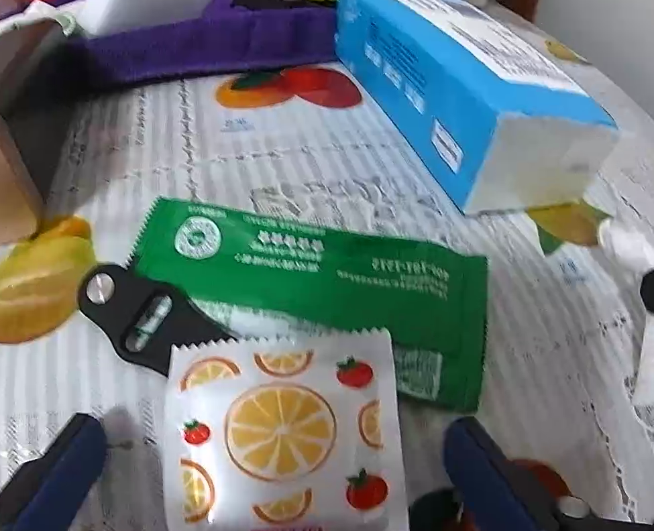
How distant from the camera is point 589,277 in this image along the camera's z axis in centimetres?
15.8

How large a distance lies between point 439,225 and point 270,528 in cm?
12.7

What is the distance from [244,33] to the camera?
0.696 ft

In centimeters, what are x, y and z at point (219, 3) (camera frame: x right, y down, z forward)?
(-9.1, -24.6, 31.9)

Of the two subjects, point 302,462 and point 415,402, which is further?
point 415,402

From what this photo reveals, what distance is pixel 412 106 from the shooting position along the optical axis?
183 millimetres

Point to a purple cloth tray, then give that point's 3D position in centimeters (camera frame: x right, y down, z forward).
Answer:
(200,39), at (-6.8, -13.3, 20.6)

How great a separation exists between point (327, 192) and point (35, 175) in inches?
4.83

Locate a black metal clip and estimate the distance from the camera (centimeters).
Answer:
(137, 314), 11.7 centimeters

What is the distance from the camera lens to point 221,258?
0.14 metres

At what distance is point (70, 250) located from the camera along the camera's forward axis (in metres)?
0.14

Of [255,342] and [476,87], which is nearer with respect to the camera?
[255,342]

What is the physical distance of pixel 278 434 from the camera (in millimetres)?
98

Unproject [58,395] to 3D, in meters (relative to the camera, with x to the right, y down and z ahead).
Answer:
(-0.082, 0.039, 0.102)

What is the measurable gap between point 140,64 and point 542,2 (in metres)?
0.69

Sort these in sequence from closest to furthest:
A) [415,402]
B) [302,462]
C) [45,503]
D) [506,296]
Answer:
[45,503] → [302,462] → [415,402] → [506,296]

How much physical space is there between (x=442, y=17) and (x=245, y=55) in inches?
4.50

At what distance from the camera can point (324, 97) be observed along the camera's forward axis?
21.9 cm

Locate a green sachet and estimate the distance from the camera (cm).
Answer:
(321, 280), 13.2 cm

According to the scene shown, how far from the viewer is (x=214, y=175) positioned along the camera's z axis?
16.9cm
